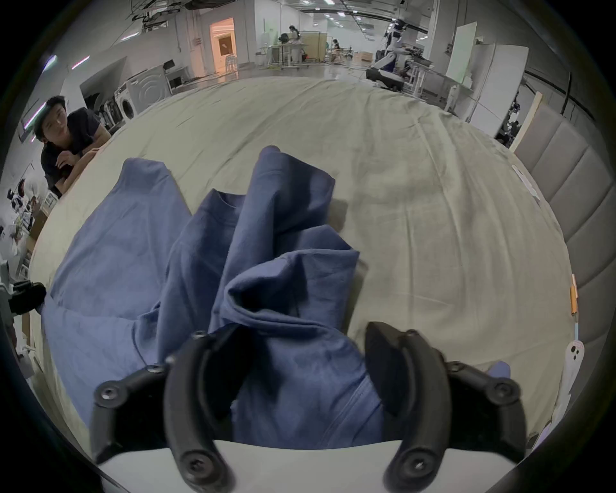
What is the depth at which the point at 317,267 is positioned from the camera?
0.115 meters

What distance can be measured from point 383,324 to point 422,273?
56 mm

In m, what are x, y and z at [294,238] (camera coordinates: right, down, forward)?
(-0.010, -0.006, 0.133)

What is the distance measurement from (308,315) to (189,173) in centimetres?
20.0

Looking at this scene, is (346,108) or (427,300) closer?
(427,300)

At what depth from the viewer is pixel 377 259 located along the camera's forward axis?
12.7 cm

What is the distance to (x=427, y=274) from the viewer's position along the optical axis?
4.79 inches

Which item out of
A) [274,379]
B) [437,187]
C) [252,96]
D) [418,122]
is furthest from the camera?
[252,96]

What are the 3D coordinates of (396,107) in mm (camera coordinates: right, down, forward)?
(212, -337, 320)

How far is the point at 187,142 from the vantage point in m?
0.217

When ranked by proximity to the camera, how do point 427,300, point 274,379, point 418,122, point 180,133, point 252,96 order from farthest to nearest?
point 252,96 → point 418,122 → point 180,133 → point 427,300 → point 274,379

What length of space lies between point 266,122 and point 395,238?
247 mm

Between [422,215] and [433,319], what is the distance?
3.77 inches

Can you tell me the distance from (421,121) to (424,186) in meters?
0.264

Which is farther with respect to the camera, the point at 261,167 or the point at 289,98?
the point at 289,98

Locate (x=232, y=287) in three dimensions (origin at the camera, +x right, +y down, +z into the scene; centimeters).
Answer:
(-4.4, 2.3, 9.8)

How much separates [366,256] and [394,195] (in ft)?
0.251

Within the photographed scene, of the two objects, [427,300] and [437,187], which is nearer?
[427,300]

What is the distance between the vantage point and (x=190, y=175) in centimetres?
17.2

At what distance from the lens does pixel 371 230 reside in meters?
0.139

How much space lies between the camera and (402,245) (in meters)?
0.134

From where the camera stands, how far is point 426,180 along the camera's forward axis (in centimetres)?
17.6

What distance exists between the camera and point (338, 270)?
11.6 centimetres
